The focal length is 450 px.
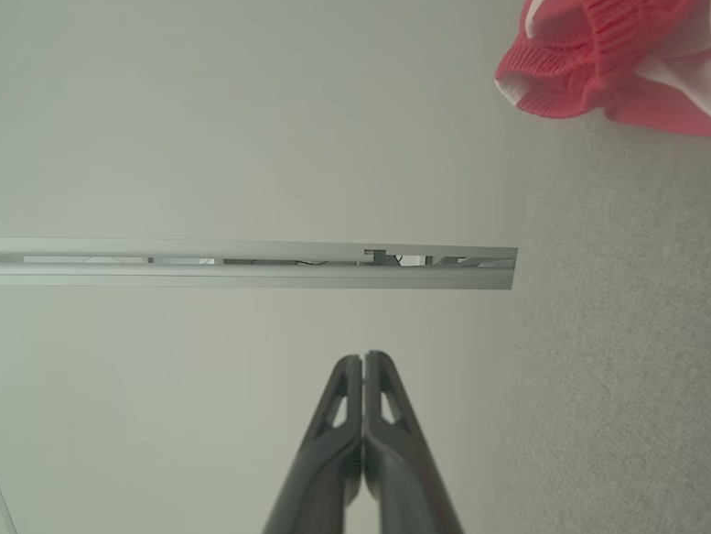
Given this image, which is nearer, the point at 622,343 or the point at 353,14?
the point at 622,343

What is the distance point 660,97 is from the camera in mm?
199

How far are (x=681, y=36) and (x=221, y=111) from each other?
1.670ft

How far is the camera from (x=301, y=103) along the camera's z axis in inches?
22.39

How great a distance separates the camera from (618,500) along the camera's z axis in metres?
0.225

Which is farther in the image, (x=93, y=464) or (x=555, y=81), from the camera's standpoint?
(x=93, y=464)

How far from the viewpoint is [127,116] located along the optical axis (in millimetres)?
570

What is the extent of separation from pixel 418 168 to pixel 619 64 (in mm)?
430

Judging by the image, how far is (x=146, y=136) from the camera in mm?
576

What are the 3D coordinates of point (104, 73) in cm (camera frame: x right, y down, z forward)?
(-30.5, -23.5, 55.4)

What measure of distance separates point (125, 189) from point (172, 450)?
409mm

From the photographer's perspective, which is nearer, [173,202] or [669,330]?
[669,330]

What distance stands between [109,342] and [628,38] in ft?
2.264

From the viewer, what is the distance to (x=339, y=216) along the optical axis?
608mm

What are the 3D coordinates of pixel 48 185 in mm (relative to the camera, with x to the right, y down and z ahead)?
(-399, -106, 585)

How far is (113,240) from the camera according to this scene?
607 millimetres

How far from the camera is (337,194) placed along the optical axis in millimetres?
599

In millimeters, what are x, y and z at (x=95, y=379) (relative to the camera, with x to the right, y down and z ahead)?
(-388, 168, 662)

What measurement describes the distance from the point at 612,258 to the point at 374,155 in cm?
38.6

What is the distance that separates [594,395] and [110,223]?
59.6 cm

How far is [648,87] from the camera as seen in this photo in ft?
0.666
